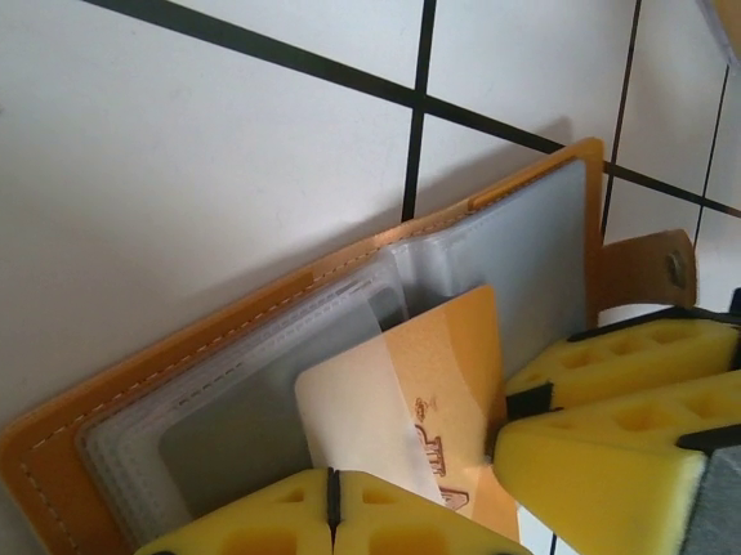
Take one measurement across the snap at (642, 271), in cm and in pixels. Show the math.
True size ≈ 2.0 cm
Opposite edges: (637, 237), (647, 302)
Size in the image = sqrt((647 - 637)^2 + (302 - 237)^2) = 66 px
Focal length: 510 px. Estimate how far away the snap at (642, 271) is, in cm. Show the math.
Distance from the camera = focal length * true size / size in the image = 510 * 2.0 / 66 = 15.5 cm
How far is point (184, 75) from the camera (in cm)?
7.9
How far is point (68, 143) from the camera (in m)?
0.07
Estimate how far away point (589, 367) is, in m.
0.13
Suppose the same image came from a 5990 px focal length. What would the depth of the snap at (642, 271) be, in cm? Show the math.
Distance from the camera = focal length * true size / size in the image = 5990 * 2.0 / 66 = 181.5 cm
